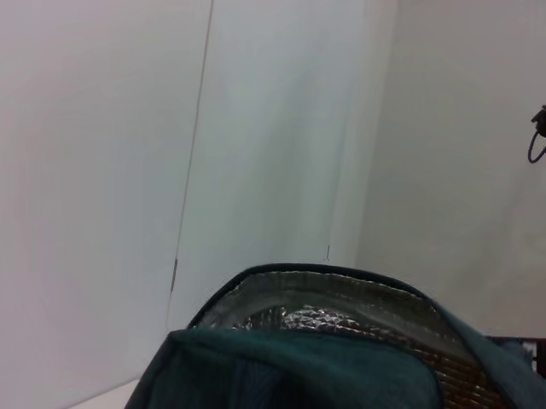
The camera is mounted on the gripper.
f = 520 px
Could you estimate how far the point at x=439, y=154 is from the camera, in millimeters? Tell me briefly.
The point at x=439, y=154 sits 1268 mm from the camera.
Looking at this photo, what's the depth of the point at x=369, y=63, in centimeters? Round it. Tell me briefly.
The distance between the lens and the point at x=369, y=63 is 117 cm.
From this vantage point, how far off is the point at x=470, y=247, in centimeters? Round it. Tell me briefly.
The z-distance from the camera to the point at x=470, y=247 is 123 cm.
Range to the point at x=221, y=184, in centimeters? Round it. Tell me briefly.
The distance from the camera to the point at x=221, y=184 is 68 cm.
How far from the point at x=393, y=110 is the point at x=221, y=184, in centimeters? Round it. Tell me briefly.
distance from the point at x=221, y=184 to the point at x=393, y=110 is roughly 77 cm
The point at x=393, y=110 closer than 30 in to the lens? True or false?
false
